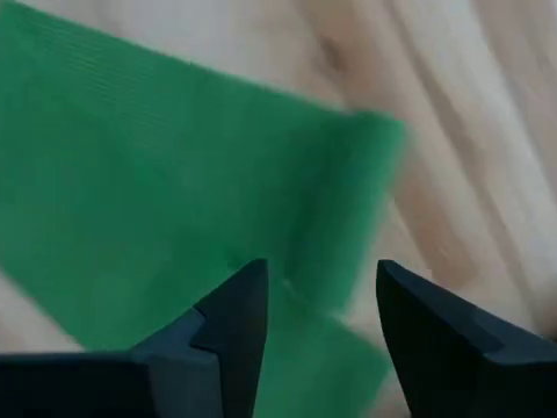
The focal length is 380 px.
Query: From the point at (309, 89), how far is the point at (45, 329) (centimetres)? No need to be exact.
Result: 19
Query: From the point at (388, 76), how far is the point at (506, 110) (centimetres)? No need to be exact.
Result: 7
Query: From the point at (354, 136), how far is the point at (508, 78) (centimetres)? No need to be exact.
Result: 10
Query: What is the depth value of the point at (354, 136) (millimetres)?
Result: 195
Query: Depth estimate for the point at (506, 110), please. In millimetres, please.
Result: 208
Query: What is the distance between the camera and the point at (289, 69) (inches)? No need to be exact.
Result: 8
